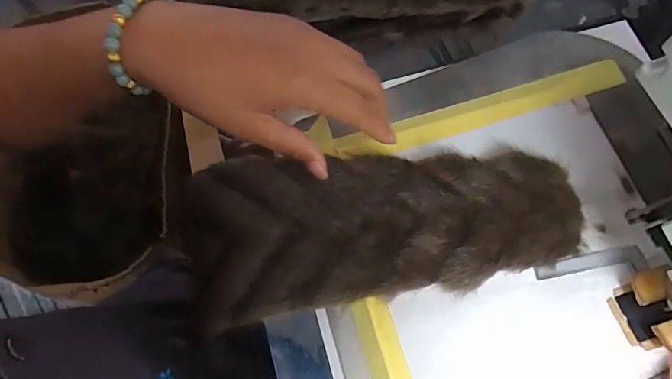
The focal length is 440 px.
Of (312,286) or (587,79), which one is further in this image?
(587,79)

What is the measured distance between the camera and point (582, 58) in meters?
0.357

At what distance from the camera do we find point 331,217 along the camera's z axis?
29.9 cm

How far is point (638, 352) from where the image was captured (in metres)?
0.282

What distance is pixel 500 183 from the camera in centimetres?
31.1

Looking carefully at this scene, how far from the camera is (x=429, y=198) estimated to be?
30.4 cm

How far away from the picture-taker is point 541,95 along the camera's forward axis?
348 mm

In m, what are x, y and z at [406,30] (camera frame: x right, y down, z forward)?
(0.059, -0.134, 0.372)

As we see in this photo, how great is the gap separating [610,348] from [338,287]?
0.585 ft

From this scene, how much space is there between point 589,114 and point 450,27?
133mm

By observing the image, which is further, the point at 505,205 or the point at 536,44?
the point at 536,44

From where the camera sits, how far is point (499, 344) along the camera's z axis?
11.34 inches

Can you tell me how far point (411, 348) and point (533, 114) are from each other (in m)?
0.201

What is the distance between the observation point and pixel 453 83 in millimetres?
352

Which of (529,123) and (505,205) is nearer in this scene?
(505,205)

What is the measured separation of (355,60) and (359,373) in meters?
0.194

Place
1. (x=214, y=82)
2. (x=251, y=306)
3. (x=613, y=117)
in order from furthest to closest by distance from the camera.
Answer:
(x=613, y=117)
(x=251, y=306)
(x=214, y=82)

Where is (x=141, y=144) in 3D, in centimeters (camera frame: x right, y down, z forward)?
(-38.6, -9.0, 88.1)

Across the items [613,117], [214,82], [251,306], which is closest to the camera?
[214,82]

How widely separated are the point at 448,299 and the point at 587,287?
94 mm

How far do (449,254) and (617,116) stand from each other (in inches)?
6.95

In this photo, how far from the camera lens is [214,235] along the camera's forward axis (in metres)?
0.309

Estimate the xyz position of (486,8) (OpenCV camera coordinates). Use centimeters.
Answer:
(12.4, -14.9, 36.7)
